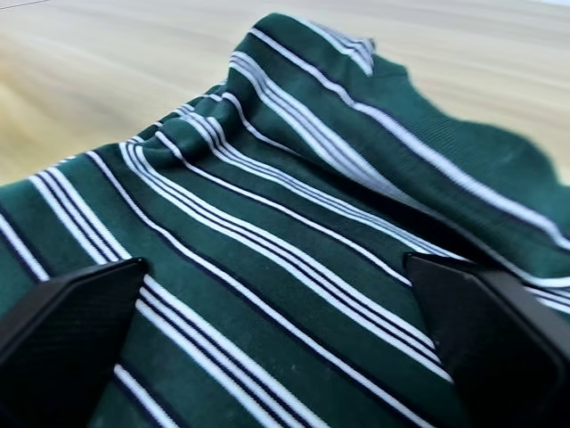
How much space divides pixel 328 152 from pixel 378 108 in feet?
0.093

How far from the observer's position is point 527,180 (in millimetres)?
95

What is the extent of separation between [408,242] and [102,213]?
118mm

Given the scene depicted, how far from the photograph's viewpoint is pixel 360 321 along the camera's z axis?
0.085 m

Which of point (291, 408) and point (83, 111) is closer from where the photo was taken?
point (291, 408)

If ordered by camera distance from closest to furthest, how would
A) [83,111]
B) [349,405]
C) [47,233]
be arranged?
[349,405] → [47,233] → [83,111]

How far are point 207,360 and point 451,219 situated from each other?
9.4 cm

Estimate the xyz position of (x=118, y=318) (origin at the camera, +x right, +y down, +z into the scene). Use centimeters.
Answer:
(-4.8, 2.6, 7.9)

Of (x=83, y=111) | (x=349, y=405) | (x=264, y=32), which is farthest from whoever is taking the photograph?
(x=83, y=111)

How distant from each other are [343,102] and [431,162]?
0.050 meters

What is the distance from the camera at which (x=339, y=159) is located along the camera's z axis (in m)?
0.114

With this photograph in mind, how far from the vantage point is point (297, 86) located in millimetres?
142

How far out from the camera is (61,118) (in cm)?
19.8

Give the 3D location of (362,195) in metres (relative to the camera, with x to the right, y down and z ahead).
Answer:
(0.033, -0.014, 0.112)

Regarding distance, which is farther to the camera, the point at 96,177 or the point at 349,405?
the point at 96,177

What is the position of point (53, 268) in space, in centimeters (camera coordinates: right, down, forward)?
(-8.1, 1.3, 9.4)

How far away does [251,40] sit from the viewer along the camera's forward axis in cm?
13.9

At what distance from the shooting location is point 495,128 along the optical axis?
10.7 cm

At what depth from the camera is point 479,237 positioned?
9.2cm

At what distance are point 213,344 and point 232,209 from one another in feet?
0.176

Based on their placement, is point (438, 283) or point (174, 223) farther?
point (174, 223)

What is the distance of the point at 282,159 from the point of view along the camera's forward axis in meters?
0.127
